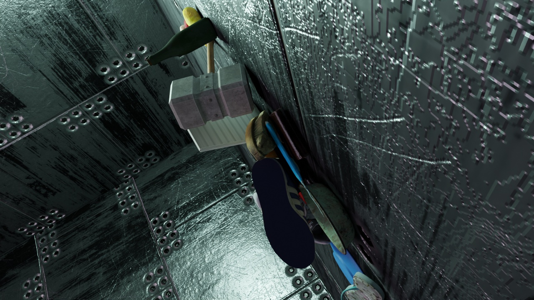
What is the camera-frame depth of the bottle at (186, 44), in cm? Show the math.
Edge pixels: (149, 64), (214, 26)
Actual size parallel to the image plane ≈ 17.9 cm
Apparent size = √((214 - 149)² + (64 - 26)²) = 75 px
Focal length ≈ 380 px
Depth = focal length × actual size / apparent size = 380 × 17.9 / 75 = 90.7 cm
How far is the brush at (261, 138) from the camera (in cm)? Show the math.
Edge pixels: (263, 110), (275, 158)
Actual size parallel to the image plane ≈ 9.9 cm
Apparent size = √((275 - 263)² + (158 - 110)²) = 49 px
Depth = focal length × actual size / apparent size = 380 × 9.9 / 49 = 76.8 cm
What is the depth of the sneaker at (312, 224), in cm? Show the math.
Edge pixels: (252, 195), (331, 242)
Actual size parallel to the image plane ≈ 22.6 cm
Apparent size = √((331 - 252)² + (242 - 195)²) = 92 px
Depth = focal length × actual size / apparent size = 380 × 22.6 / 92 = 93.3 cm
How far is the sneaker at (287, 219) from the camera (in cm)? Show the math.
Edge pixels: (267, 157), (299, 268)
Actual size parallel to the image plane ≈ 24.5 cm
Apparent size = √((299 - 267)² + (268 - 157)²) = 116 px
Depth = focal length × actual size / apparent size = 380 × 24.5 / 116 = 80.3 cm
